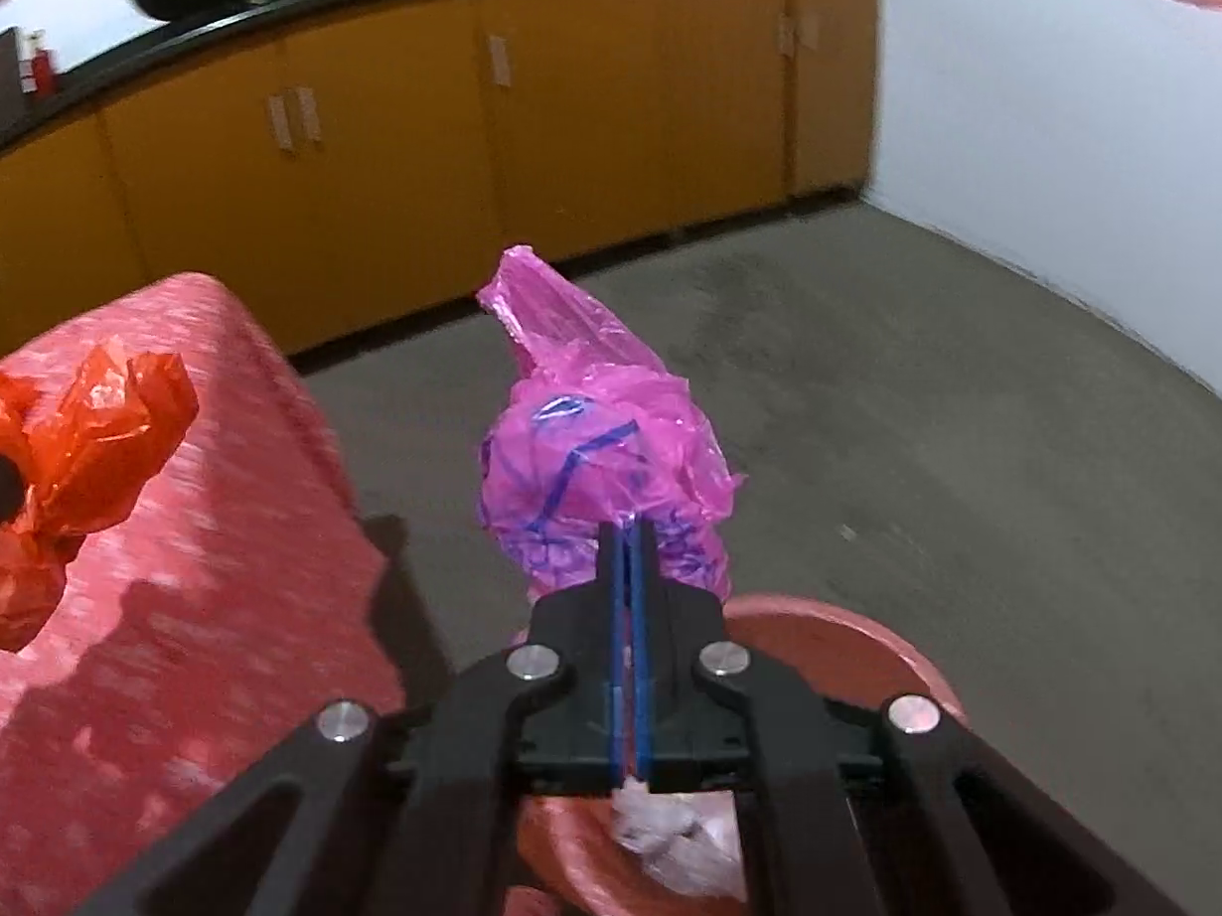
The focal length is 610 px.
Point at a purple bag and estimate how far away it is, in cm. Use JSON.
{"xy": [603, 435], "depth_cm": 13.7}
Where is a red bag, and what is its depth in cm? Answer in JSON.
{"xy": [122, 417], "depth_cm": 13.2}
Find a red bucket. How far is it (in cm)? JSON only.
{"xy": [845, 655], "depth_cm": 40.0}
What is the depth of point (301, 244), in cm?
105.9
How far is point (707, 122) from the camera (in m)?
1.369
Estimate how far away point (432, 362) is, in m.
1.227
